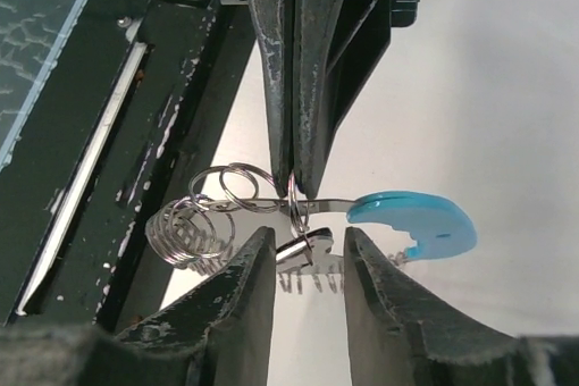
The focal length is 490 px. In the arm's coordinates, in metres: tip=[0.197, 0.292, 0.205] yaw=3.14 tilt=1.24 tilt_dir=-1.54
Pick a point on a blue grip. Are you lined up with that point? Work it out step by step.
Blue grip: at (425, 216)
Spot straight below the gripper: (313, 254)
Error right in the picture ≈ 0.040 m
Error up in the picture ≈ 0.014 m
Picture right, in the arm's axes = (cos(yaw), sin(yaw)) = (cos(3.14), sin(3.14)) = (-1.000, 0.002)
Picture up, in the arm's axes = (-sin(yaw), cos(yaw)) = (-0.002, -1.000)
Move = error right × picture right + error up × picture up = 0.040 × (-1.000, 0.002) + 0.014 × (-0.002, -1.000) = (-0.040, -0.014) m
Target = tip + move = (0.197, 0.292) + (-0.040, -0.014) = (0.157, 0.278) m
Distance to move = √((-0.040)² + (-0.014)²) = 0.042 m
Lined up (within 0.02 m)? 0.042 ≥ 0.02, so no
